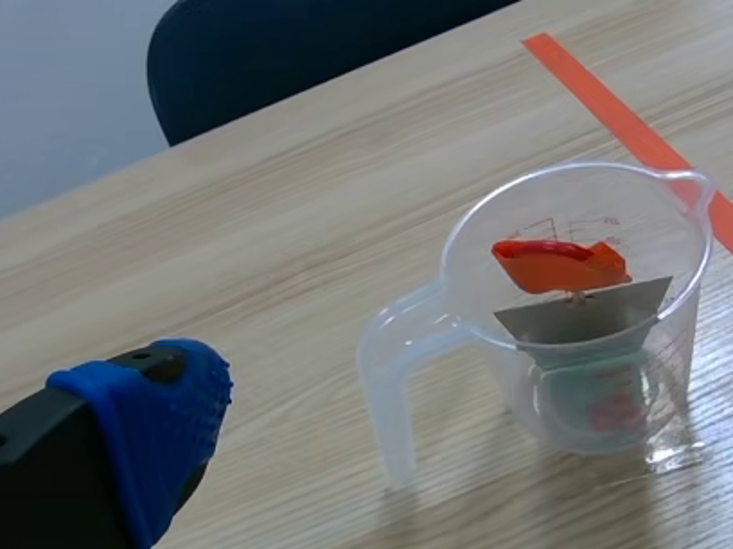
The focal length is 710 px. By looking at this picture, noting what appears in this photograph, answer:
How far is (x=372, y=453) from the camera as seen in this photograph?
1.021ft

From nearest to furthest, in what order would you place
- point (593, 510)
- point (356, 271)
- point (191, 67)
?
point (593, 510), point (356, 271), point (191, 67)

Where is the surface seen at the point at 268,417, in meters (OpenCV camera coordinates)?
(-0.048, 0.071, 0.350)

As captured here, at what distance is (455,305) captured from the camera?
242 millimetres

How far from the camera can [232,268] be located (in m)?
0.451

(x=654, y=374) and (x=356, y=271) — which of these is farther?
(x=356, y=271)

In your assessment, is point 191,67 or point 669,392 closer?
point 669,392

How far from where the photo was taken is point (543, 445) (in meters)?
0.283

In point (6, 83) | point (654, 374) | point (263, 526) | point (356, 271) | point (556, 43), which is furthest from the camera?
point (6, 83)

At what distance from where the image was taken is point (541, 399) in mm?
245

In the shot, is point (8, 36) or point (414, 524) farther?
point (8, 36)

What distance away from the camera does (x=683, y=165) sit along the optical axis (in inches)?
14.71

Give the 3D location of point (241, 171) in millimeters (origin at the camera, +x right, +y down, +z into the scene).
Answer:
(-88, -73, 531)

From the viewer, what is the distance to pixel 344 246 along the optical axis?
16.84 inches

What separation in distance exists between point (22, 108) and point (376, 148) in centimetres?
48.7

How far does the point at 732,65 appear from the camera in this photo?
1.394ft

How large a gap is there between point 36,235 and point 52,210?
3.0 centimetres

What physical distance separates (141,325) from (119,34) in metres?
0.590

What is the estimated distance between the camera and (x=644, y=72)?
0.451 m

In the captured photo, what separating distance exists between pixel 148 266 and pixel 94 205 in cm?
11.3

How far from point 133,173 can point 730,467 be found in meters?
0.488

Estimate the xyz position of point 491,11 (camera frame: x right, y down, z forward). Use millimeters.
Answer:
(110, -228, 628)

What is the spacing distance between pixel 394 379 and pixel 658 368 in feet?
0.300
